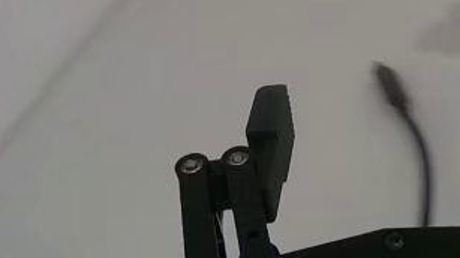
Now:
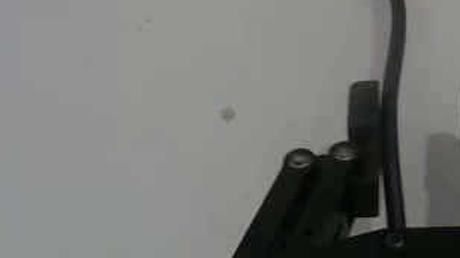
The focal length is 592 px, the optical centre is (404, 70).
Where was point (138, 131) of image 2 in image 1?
out of view
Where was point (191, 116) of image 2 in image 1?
out of view
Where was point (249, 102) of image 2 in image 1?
out of view
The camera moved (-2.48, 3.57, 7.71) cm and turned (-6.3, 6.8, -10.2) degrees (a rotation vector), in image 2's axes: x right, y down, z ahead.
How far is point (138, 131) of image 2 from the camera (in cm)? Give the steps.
Same point in image 1: out of view, so can't triangulate
Depth by eye ≈ 20.5 cm
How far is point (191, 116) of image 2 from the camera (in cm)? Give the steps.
Same point in image 1: out of view, so can't triangulate
Depth by eye ≈ 20.6 cm
